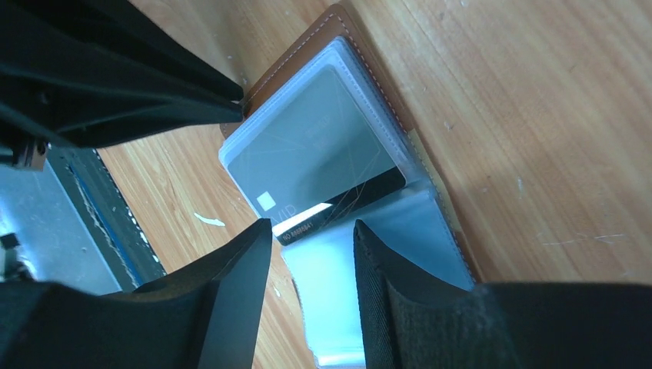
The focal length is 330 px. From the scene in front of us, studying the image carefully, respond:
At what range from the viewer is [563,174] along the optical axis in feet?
0.356

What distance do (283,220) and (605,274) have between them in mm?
130

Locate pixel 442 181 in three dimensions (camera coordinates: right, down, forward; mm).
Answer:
(48, -1, 132)

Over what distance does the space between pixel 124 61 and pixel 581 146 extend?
16.2 centimetres

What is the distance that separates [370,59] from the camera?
13.4 centimetres

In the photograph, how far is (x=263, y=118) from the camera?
0.154 m

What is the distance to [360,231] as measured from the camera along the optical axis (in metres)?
0.124

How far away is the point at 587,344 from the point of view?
30mm

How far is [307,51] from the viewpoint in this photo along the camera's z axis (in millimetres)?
148

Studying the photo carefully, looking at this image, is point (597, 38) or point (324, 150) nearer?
point (597, 38)

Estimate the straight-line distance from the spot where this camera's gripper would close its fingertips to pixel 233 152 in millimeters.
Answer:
58

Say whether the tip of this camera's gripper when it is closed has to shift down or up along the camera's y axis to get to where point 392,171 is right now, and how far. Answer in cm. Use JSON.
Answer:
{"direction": "up", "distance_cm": 2.4}

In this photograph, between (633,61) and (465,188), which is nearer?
(633,61)

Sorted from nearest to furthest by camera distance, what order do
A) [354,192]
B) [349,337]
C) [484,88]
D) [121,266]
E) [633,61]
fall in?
[633,61], [484,88], [354,192], [349,337], [121,266]

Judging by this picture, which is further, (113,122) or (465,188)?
(113,122)

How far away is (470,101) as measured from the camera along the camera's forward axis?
117mm

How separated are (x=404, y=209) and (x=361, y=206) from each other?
19 millimetres

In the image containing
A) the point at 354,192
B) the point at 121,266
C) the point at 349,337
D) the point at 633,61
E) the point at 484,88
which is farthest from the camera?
the point at 121,266

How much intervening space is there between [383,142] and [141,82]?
3.83 inches

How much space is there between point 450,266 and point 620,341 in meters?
0.101

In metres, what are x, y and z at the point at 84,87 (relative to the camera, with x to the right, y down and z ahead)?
(-0.083, -0.033, 0.113)

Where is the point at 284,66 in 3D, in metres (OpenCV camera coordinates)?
(-0.018, -0.056, 0.158)

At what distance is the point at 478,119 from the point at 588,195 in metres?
0.042

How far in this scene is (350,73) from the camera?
0.411 ft

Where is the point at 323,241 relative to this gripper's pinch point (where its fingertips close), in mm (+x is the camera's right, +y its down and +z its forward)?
(6, 8, 6)

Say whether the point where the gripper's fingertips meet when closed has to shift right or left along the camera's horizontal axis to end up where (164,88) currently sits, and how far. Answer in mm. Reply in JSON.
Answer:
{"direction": "left", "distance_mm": 60}

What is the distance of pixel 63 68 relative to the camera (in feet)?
0.351
